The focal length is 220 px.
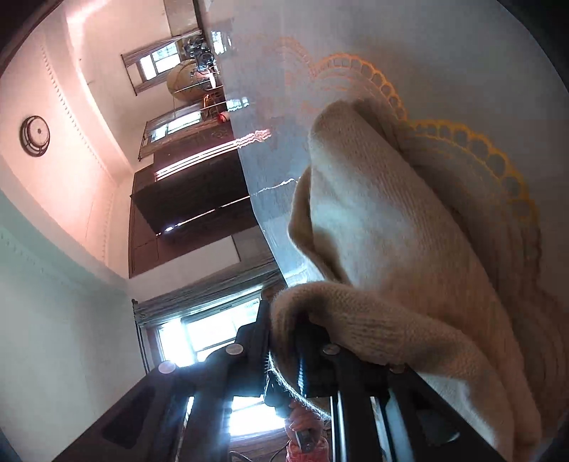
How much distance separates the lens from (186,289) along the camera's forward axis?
2.738 metres

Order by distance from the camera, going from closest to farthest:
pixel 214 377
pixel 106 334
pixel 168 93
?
1. pixel 214 377
2. pixel 106 334
3. pixel 168 93

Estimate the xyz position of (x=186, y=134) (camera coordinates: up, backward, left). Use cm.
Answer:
(290.2, -462.6, 234.6)

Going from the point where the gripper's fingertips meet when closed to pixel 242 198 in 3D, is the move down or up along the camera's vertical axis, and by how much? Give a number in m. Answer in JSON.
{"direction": "up", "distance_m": 0.915}

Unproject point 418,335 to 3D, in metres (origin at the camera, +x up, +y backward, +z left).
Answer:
(-0.036, -0.073, -0.058)

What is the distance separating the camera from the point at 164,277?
116.51 inches

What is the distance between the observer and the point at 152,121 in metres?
4.944

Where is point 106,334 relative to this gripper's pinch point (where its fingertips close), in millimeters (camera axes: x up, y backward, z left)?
(-1034, -1810, 2172)

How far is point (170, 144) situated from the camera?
450.2cm

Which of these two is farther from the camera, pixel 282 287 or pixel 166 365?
pixel 282 287

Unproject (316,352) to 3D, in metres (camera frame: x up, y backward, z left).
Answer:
(-0.042, -0.082, -0.015)

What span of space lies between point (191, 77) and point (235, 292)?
590.7 cm

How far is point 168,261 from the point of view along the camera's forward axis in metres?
3.106

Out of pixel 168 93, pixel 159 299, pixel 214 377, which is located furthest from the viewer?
pixel 168 93

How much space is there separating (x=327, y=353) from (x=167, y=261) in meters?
3.539

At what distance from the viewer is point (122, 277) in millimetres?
2894

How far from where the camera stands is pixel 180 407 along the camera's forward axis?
0.056 m

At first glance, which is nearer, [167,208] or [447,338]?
[447,338]

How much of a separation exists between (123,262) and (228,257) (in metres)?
1.916

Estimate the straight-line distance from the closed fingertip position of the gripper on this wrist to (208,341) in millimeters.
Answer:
2930

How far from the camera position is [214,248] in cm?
317.0

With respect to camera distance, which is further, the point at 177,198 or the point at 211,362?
the point at 177,198

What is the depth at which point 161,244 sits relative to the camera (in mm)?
3318

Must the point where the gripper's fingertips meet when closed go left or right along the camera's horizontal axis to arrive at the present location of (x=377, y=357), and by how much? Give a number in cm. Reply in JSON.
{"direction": "right", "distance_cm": 3.9}

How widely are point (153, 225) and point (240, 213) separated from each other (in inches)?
61.86

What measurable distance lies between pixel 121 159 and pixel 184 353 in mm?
4487
